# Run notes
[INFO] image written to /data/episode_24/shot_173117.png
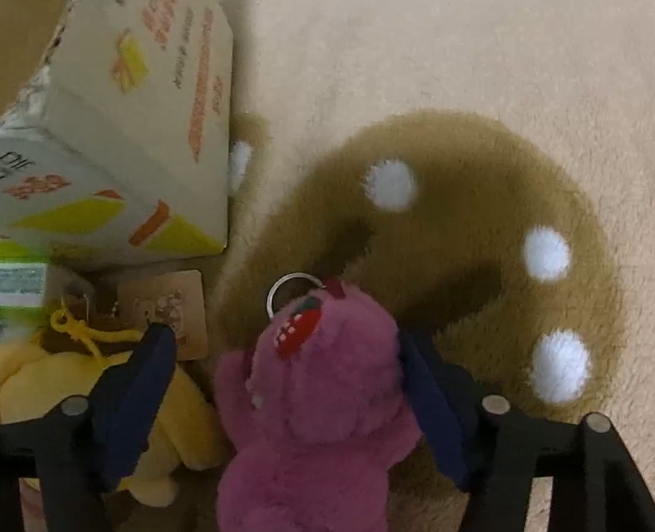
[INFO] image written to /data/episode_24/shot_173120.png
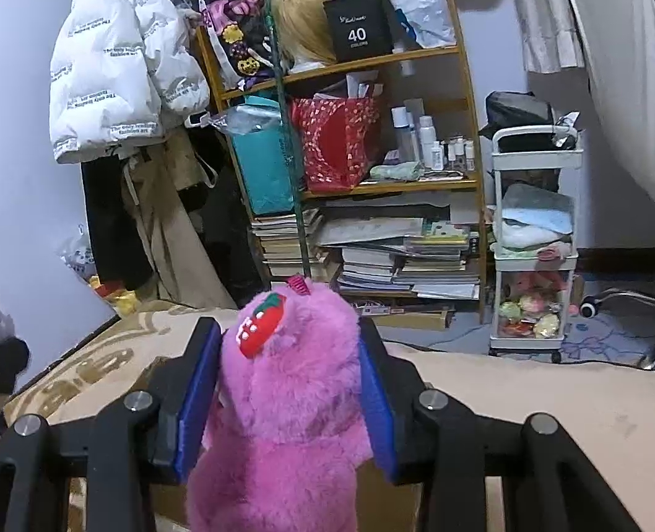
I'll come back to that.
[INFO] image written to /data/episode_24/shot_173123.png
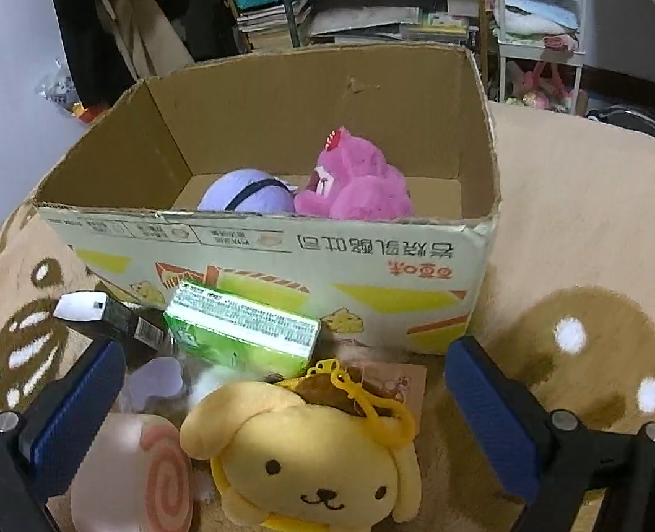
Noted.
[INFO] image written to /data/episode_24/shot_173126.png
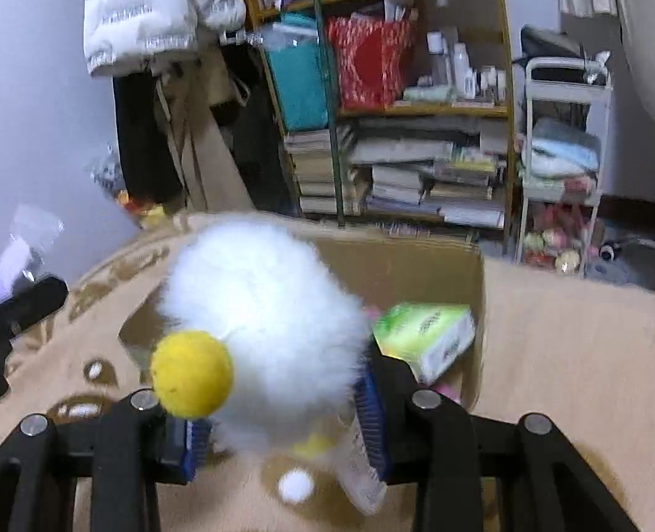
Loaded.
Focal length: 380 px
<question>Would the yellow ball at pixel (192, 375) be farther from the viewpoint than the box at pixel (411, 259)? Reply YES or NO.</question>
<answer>NO</answer>
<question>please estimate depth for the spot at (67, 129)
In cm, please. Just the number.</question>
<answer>101.0</answer>
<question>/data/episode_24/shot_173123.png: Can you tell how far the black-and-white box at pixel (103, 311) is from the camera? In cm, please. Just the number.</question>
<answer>19.1</answer>
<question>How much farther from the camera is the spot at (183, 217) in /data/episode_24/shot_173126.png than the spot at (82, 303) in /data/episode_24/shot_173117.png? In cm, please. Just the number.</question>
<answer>54.0</answer>
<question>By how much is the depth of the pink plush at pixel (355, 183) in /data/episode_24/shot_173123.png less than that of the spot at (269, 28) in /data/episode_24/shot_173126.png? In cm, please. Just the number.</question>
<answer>66.0</answer>
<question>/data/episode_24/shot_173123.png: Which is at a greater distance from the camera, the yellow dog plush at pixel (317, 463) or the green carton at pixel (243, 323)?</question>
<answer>green carton</answer>
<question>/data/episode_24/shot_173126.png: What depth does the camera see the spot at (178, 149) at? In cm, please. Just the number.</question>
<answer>111.8</answer>
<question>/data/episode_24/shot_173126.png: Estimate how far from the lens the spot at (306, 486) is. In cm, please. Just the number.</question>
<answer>25.8</answer>
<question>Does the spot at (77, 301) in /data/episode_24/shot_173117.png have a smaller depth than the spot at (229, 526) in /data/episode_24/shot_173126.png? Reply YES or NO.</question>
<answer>YES</answer>
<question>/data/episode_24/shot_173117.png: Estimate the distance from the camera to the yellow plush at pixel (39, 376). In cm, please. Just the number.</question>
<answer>11.3</answer>
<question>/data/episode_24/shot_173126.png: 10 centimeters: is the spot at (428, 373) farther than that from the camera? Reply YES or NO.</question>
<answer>YES</answer>
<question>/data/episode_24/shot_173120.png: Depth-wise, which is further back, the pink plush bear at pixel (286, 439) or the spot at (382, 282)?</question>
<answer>spot at (382, 282)</answer>
